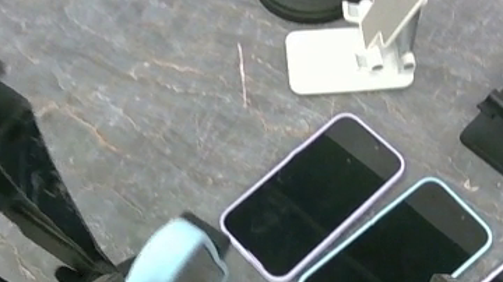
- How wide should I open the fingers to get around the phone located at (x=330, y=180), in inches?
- approximately 2.9 in
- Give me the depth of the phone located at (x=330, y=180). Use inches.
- approximately 17.5 in
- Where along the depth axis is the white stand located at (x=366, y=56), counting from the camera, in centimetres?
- approximately 44.7 cm
